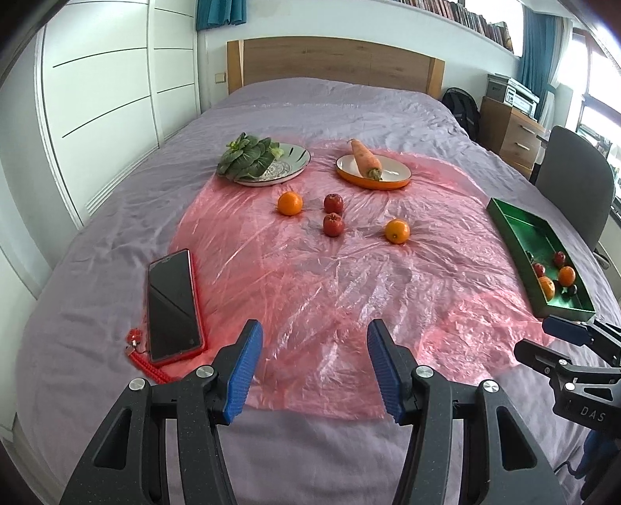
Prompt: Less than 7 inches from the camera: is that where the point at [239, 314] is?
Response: No

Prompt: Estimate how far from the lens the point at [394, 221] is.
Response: 13.4 inches

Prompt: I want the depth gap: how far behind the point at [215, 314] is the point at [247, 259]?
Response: 2.0 inches

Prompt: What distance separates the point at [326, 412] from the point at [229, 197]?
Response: 14.4 inches

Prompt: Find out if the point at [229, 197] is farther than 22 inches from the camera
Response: No

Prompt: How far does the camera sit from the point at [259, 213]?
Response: 14.5 inches

